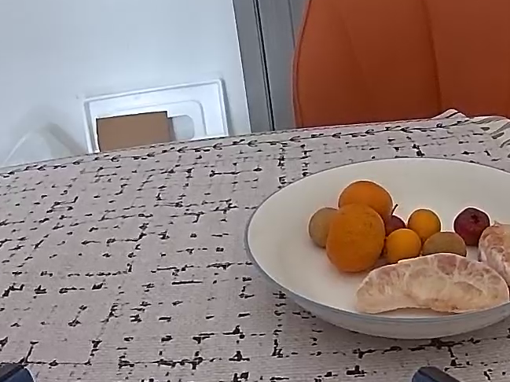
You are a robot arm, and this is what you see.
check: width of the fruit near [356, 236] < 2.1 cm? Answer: No
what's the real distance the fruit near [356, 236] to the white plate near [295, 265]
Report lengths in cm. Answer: Best guess: 4 cm.
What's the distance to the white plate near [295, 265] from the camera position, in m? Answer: Estimated at 0.37 m.
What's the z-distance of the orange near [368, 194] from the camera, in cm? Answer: It's about 40 cm away.
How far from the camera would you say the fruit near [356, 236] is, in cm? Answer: The fruit near [356, 236] sits about 35 cm away.
